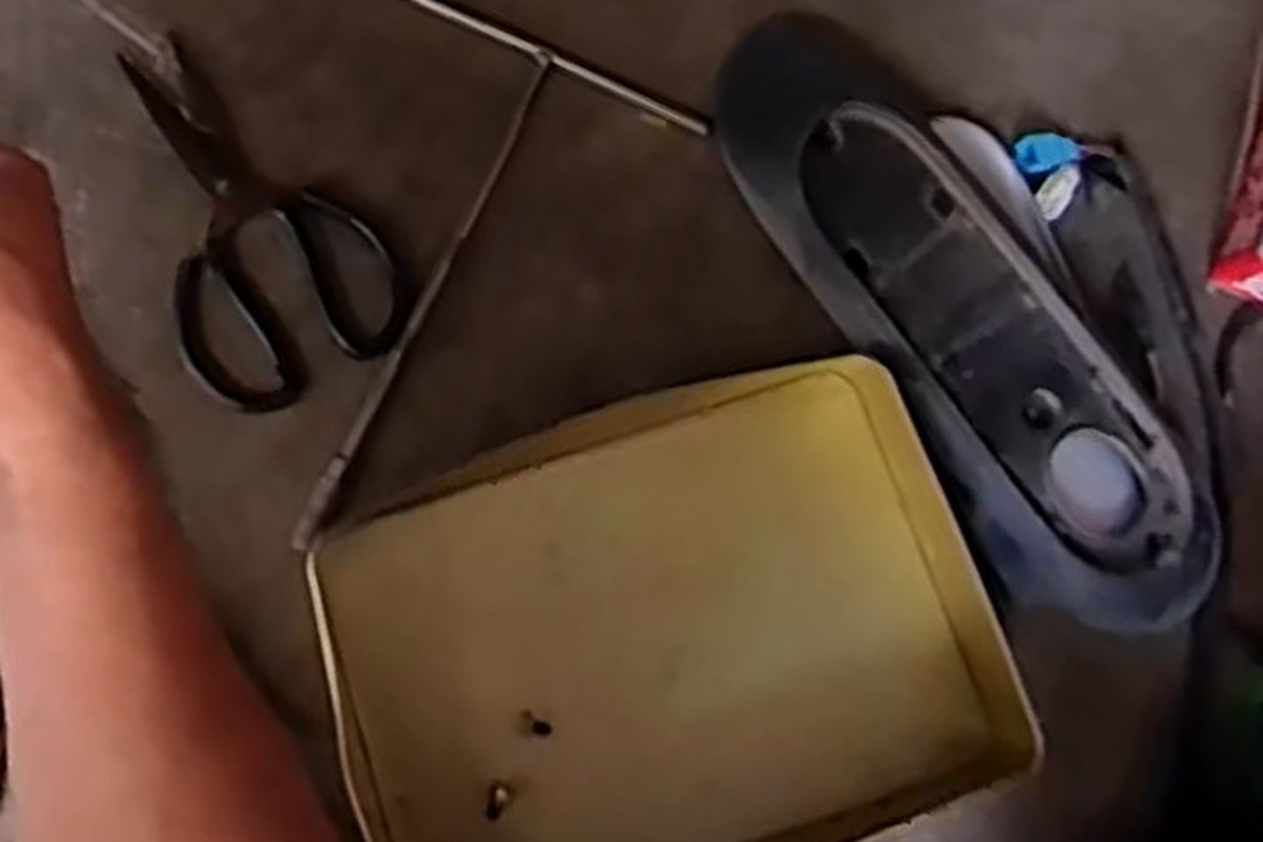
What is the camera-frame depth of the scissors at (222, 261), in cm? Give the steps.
Opposite edges: (180, 48), (255, 415)
Actual size across the line of sight ≈ 20.6 cm
Apparent size = √((255 − 180)² + (415 − 48)²) = 375 px
Focal length ≈ 1290 px
Depth = focal length × actual size / apparent size = 1290 × 20.6 / 375 = 70.9 cm
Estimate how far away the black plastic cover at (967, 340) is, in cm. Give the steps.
Opposite edges: (782, 11), (1190, 619)
Actual size across the line of sight ≈ 39.0 cm
Apparent size = √((1190 − 782)² + (619 − 11)²) = 732 px
Depth = focal length × actual size / apparent size = 1290 × 39.0 / 732 = 68.7 cm
